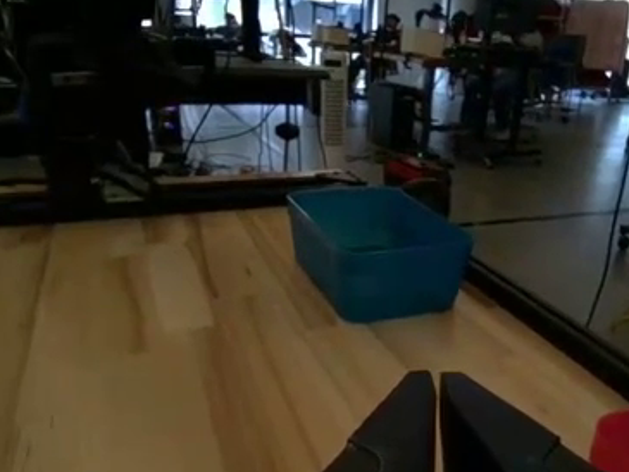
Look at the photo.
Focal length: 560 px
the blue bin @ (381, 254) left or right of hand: Left.
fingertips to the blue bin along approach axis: 0.334 m.
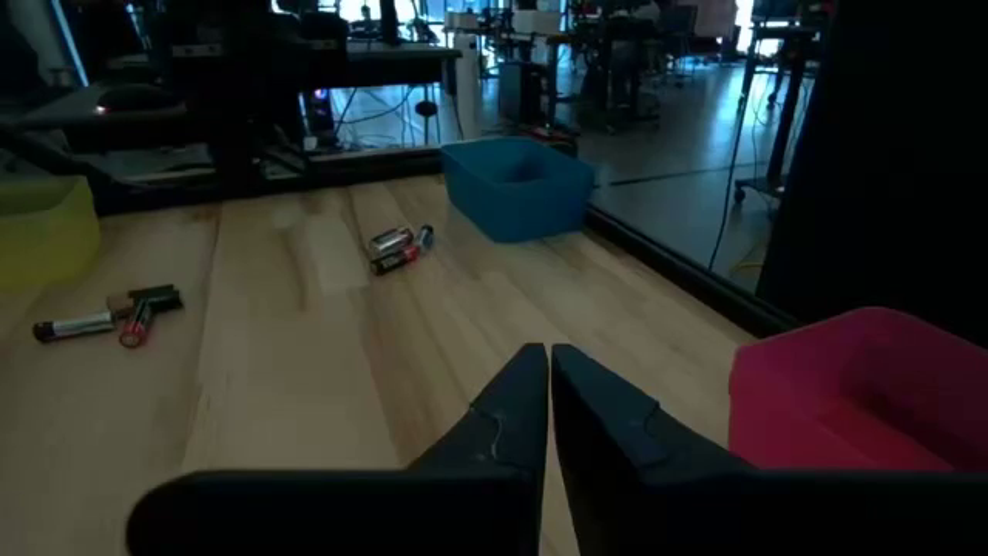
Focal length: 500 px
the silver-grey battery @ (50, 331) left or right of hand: Left.
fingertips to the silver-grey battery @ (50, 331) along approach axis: 0.236 m.
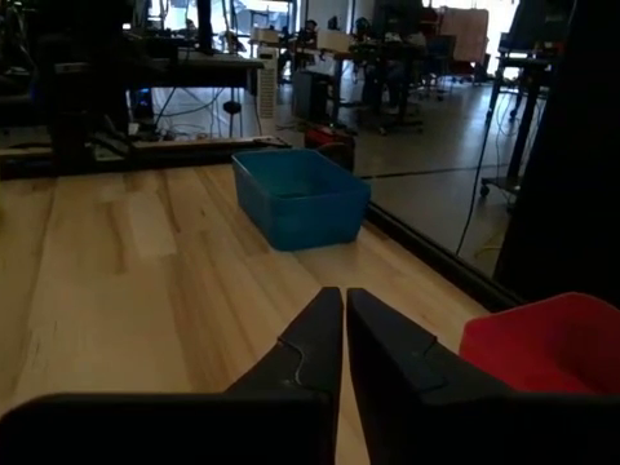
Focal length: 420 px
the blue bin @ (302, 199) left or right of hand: Left.
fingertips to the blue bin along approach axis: 0.334 m.
